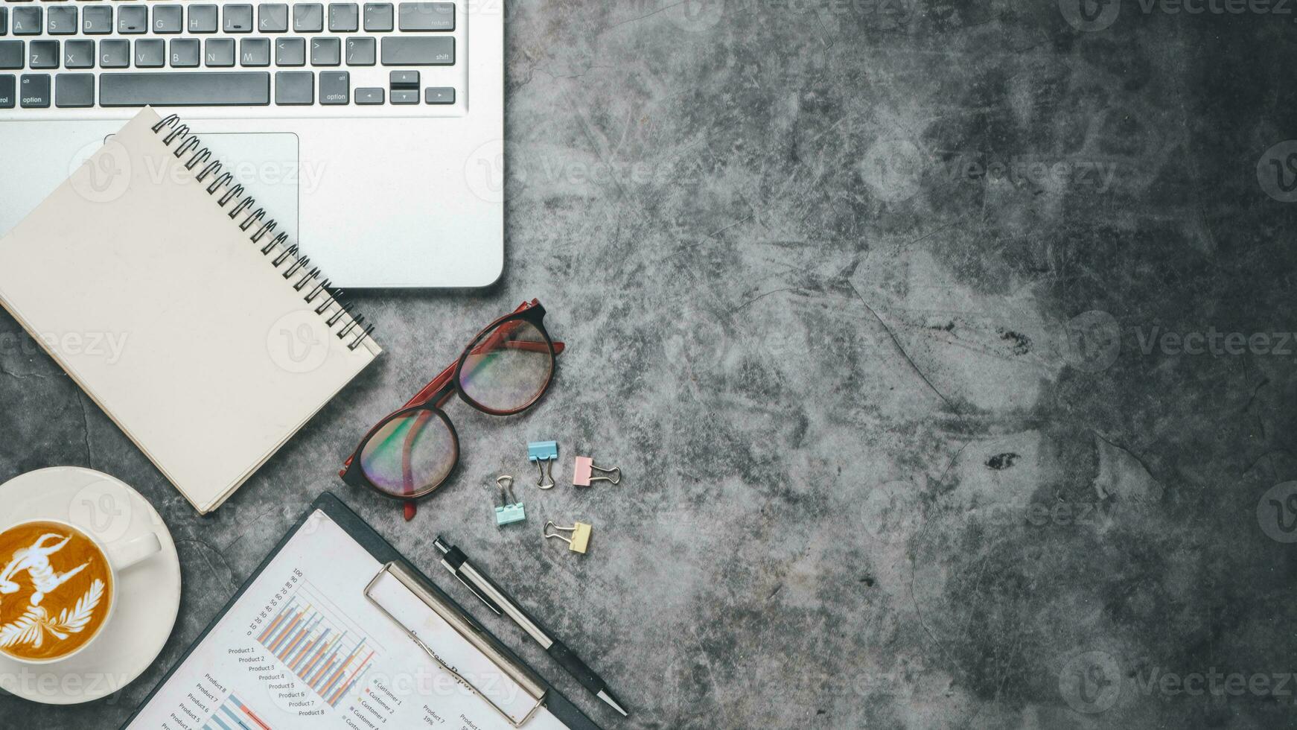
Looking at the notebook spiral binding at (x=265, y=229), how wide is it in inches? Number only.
0.6

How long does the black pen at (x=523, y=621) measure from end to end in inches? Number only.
5.6

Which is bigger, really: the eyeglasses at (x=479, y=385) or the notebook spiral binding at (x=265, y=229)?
notebook spiral binding

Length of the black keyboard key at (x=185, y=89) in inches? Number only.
3.6

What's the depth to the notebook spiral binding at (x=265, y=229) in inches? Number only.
22.4

